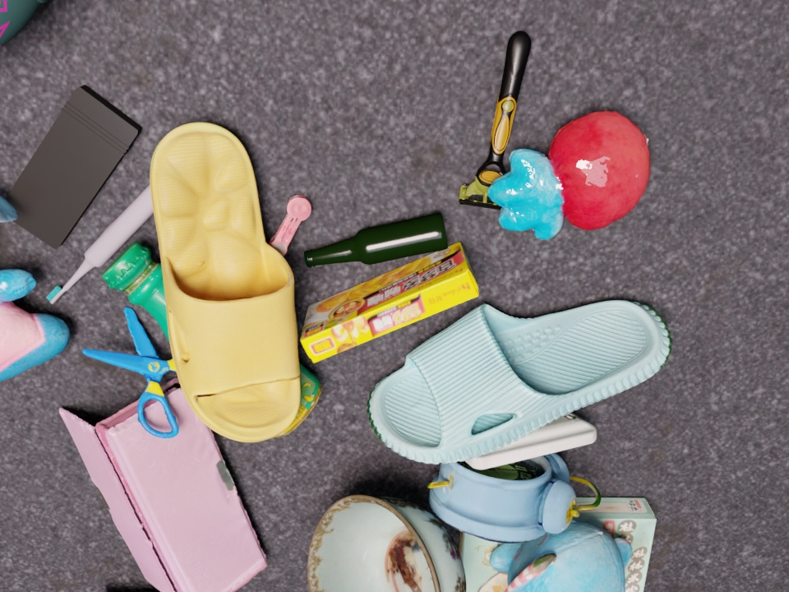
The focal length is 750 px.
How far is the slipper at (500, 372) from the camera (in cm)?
65.7
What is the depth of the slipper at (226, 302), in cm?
59.5
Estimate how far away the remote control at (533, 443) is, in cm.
69.9
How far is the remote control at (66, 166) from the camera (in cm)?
62.6
